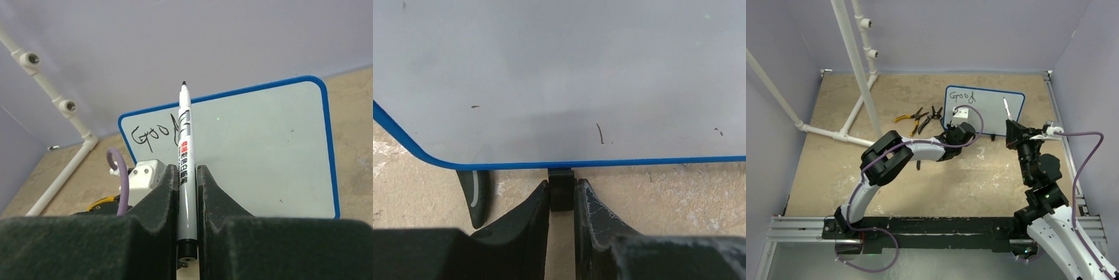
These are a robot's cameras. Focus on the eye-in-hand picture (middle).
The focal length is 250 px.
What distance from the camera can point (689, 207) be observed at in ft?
0.500

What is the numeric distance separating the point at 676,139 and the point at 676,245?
8.7 centimetres

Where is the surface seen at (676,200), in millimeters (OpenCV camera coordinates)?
(74, 39, 153)

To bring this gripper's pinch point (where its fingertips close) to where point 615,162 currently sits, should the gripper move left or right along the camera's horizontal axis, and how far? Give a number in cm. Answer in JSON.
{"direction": "right", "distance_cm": 2.5}

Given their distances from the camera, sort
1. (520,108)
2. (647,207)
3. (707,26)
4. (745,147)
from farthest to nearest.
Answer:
(647,207)
(745,147)
(520,108)
(707,26)

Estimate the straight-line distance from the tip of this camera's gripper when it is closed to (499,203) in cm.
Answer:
4.2

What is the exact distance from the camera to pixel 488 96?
0.089 m

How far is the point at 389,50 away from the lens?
2.94 inches

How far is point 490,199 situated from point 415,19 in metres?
0.110

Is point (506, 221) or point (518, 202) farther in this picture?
point (518, 202)

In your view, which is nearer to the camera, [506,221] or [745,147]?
[506,221]

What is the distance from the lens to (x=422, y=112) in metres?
0.096

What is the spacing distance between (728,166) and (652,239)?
160 mm

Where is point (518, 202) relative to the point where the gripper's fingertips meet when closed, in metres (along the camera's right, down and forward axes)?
(-0.029, 0.012, 0.006)

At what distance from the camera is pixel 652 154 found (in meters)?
0.122

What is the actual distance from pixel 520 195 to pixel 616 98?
93mm

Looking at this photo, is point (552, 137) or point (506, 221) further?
point (552, 137)

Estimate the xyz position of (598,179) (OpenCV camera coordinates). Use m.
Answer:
(0.025, 0.025, 0.156)

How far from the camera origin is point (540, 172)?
157 mm

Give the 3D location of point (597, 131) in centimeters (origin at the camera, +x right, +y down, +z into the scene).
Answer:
(1.6, -0.4, 10.6)

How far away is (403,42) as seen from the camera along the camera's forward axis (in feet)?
0.237

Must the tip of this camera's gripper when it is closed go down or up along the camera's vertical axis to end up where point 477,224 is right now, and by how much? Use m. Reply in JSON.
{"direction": "down", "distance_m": 0.022}

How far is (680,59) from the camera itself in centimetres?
7.4

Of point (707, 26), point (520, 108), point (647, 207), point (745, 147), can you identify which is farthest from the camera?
point (647, 207)

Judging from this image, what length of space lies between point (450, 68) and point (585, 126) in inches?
2.05

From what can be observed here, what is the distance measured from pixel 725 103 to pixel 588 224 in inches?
2.67

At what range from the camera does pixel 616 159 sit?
4.95 inches
